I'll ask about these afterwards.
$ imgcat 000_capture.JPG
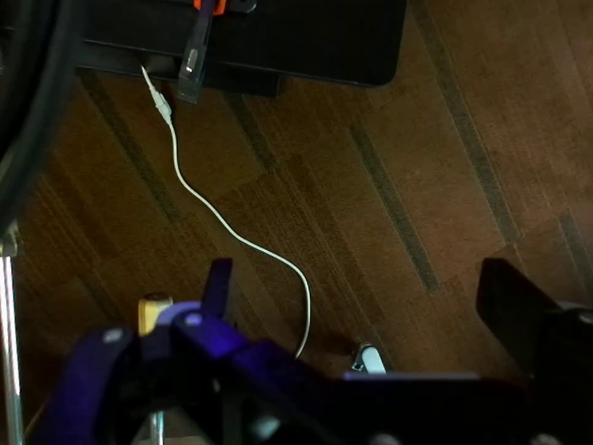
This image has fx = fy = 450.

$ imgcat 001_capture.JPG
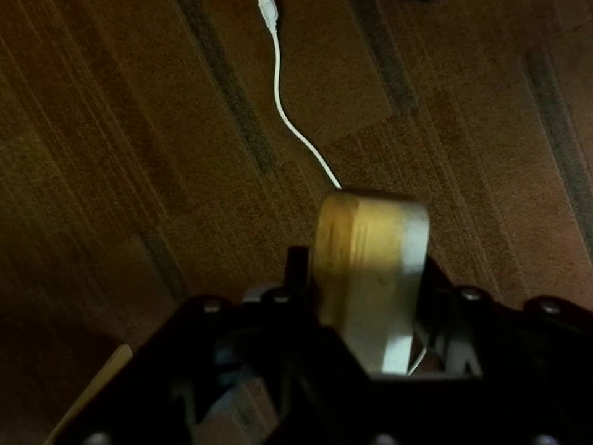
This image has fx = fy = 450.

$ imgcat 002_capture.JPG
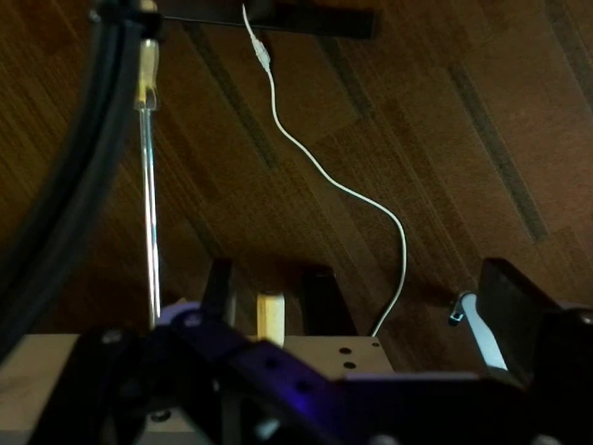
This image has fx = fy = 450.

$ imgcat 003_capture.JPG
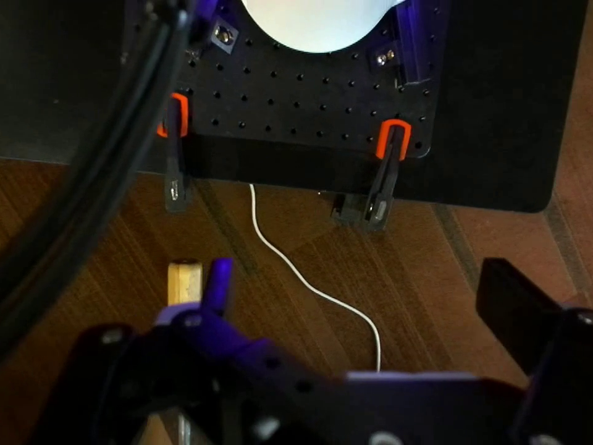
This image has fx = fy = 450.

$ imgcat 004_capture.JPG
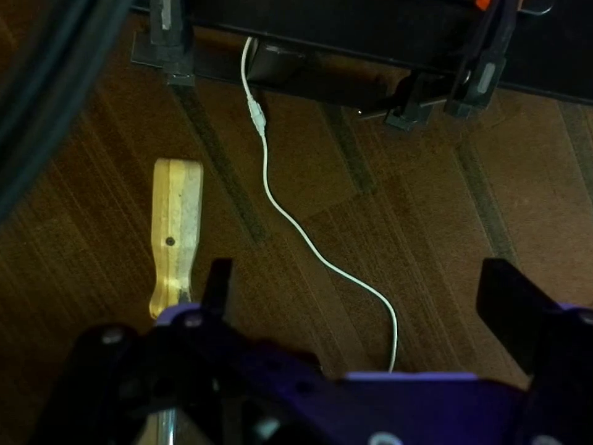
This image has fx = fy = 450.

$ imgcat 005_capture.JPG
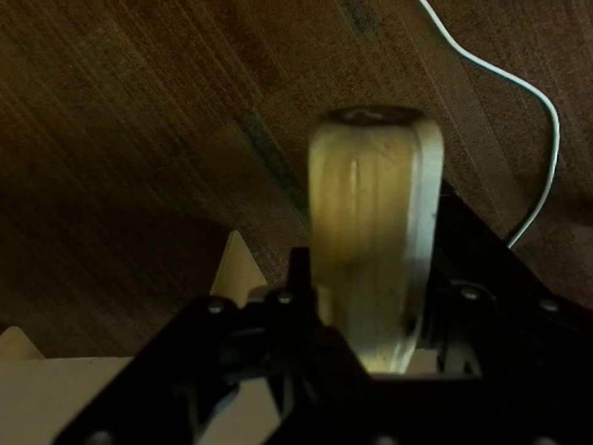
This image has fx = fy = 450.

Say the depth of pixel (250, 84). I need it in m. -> Approximately 0.94 m.
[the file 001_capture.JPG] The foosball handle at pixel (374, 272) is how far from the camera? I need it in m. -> Approximately 0.14 m.
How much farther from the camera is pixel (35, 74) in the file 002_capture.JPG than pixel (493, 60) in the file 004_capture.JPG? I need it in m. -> 1.02 m.
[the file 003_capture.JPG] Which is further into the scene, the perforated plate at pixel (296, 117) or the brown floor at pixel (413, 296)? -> The brown floor.
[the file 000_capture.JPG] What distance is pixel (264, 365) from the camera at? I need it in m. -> Approximately 0.09 m.
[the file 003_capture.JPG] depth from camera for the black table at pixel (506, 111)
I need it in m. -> Approximately 0.49 m.
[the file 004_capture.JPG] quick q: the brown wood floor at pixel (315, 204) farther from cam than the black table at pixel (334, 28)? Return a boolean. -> True
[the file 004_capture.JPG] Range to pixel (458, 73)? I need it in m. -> Approximately 0.31 m.
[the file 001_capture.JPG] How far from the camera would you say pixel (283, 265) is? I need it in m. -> Approximately 1.04 m.
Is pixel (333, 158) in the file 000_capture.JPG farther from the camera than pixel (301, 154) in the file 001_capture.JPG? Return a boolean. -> True
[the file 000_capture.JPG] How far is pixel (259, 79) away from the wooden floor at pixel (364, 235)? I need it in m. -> Approximately 0.59 m.
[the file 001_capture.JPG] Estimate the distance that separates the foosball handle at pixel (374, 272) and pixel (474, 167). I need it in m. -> Approximately 0.99 m.
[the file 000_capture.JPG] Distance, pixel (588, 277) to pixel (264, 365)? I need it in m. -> Approximately 1.94 m.
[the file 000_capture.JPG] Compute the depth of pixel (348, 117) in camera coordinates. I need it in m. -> Approximately 1.39 m.
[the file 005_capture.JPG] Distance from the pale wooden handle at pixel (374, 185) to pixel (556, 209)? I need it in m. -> Approximately 1.14 m.
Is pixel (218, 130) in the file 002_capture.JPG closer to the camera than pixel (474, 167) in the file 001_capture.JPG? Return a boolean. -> False
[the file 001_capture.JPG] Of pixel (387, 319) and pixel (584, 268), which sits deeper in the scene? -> Pixel (584, 268).
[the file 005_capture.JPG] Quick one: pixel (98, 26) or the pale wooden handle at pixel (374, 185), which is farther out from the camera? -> Pixel (98, 26).
